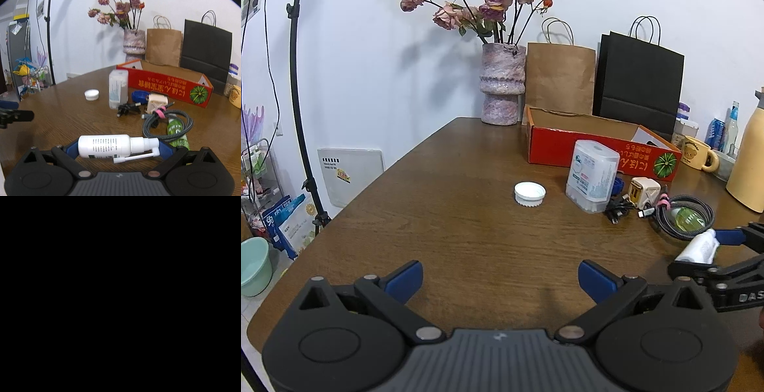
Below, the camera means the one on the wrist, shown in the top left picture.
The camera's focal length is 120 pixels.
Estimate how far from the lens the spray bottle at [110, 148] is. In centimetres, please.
around 10.7cm
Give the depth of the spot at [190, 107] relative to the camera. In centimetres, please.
around 30.4cm
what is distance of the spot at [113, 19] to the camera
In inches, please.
around 23.8in
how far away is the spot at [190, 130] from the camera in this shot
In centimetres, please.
around 21.4cm
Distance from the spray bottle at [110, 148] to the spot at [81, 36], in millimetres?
around 1119mm
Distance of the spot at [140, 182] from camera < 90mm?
yep
